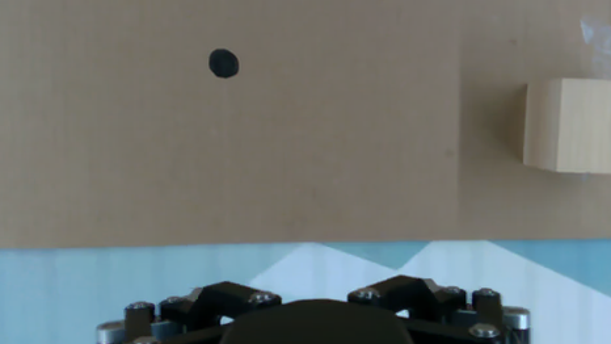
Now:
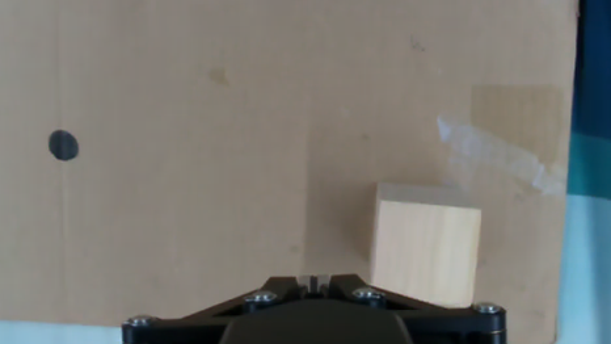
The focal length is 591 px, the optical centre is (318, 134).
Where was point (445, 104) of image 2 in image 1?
[585, 8]
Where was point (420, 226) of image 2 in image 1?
[598, 100]
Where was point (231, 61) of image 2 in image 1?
out of view
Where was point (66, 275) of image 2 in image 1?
[225, 192]
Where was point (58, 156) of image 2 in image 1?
[218, 74]
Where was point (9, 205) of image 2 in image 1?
[167, 125]
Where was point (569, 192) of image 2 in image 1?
out of view
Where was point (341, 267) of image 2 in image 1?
[495, 167]
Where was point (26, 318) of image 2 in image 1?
[183, 239]
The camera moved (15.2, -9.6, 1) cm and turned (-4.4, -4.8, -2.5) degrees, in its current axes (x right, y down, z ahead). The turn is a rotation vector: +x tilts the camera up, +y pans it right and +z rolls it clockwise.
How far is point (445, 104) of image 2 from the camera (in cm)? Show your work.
In image 1: (585, 8)
Lens distortion: small
Corrected for the turn = (585, 8) rotated by (4.4, 4.8, 2.5) degrees = (660, -33)
Parallax in x = 660 - 445 = 215 px
Pixels from centre = 660 - 318 = 342 px
Depth = (focal length * move right - pixels from centre * move ahead) / parallax = (591 * 15.2 - 342 * 1) / 215 = (8983.2 - 342) / 215 = 8641.2 / 215 = 40.2 cm
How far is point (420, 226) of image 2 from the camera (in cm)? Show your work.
In image 1: (598, 100)
Lens distortion: small
Corrected for the turn = (598, 100) rotated by (4.4, 4.8, 2.5) degrees = (666, 66)
Parallax in x = 666 - 420 = 246 px
Pixels from centre = 666 - 318 = 348 px
Depth = (focal length * move right - pixels from centre * move ahead) / parallax = (591 * 15.2 - 348 * 1) / 246 = (8983.2 - 348) / 246 = 8635.2 / 246 = 35.1 cm
